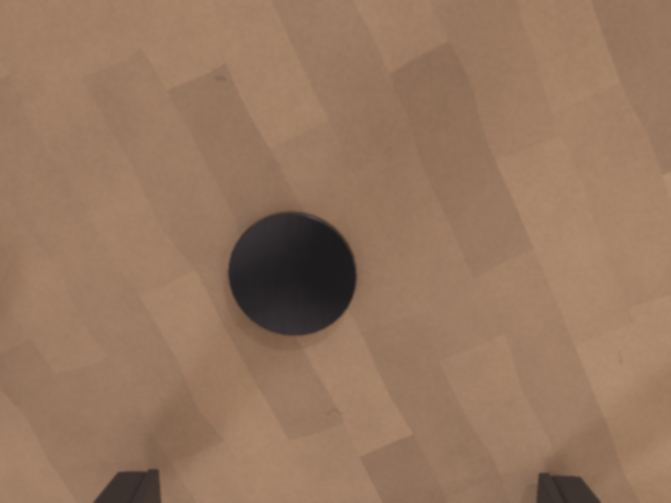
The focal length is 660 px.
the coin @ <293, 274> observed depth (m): 0.120
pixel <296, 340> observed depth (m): 0.126
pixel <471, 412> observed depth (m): 0.128
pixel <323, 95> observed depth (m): 0.113
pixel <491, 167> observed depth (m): 0.115
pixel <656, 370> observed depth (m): 0.124
